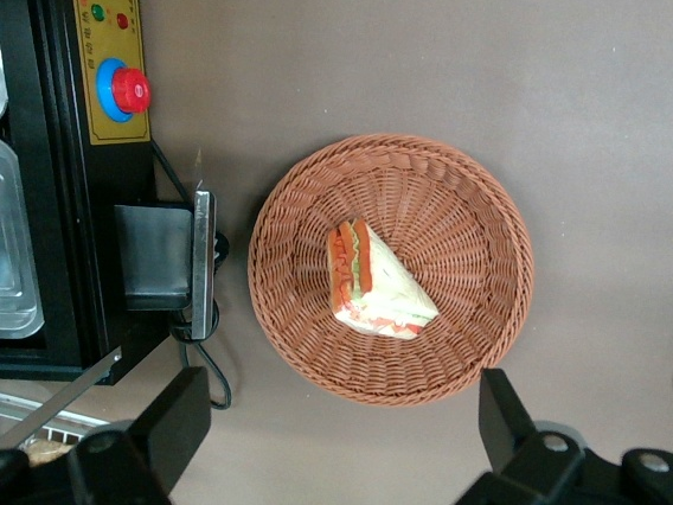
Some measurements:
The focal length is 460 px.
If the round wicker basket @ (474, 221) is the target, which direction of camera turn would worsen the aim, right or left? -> Left
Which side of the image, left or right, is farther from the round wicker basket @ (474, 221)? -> Left
